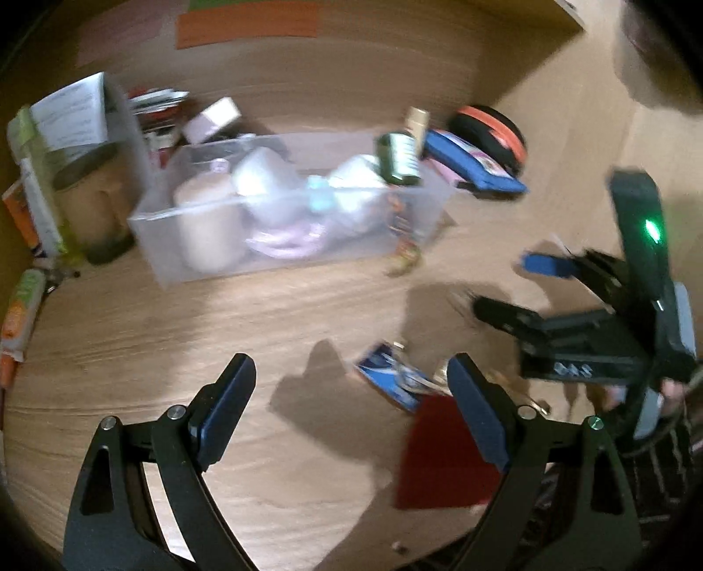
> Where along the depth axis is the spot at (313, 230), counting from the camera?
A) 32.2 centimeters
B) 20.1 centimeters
B
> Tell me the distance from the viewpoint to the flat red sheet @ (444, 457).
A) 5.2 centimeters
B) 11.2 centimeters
B
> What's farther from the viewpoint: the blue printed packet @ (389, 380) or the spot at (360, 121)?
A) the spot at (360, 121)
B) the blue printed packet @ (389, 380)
A
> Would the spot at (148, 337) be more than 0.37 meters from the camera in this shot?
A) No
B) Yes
A
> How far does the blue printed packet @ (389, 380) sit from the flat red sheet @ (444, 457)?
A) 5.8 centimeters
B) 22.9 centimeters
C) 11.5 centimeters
A
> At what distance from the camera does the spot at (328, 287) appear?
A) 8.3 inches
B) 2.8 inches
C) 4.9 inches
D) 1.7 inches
A
